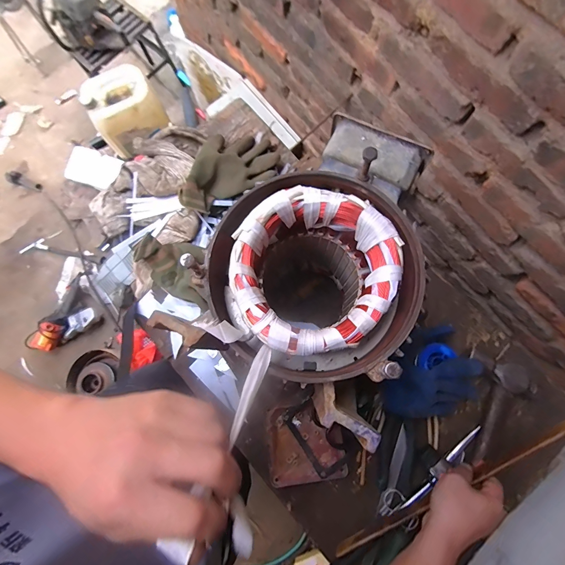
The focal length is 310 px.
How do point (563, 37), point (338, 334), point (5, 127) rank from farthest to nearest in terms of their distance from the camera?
point (5, 127) → point (563, 37) → point (338, 334)

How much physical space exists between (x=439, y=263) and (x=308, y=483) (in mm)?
691

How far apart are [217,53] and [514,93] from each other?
3.633 feet

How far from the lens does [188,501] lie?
180 mm

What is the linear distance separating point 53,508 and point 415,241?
1.297 feet

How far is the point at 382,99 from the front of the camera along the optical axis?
27.00 inches

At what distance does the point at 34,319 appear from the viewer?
143.1cm

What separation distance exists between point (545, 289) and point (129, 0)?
8.434 feet

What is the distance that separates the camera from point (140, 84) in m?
1.196

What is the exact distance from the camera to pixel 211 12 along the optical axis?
3.456ft

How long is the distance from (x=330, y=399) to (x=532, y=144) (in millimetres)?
516

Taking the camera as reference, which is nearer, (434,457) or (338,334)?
(338,334)

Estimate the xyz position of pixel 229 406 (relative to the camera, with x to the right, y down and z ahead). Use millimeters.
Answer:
(-91, 214, 542)

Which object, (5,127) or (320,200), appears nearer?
(320,200)

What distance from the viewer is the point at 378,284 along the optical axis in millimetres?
314

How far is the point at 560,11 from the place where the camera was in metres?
0.364

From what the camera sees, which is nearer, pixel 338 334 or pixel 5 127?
pixel 338 334

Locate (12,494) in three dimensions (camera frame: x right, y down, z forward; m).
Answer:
(-0.205, 0.161, 0.239)

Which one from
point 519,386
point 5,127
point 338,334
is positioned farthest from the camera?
point 5,127

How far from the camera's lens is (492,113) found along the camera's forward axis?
0.515 m

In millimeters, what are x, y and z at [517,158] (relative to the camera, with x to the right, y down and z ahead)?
(390, -206, 521)

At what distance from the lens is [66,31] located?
1316 millimetres

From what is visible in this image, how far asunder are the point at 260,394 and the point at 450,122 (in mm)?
605
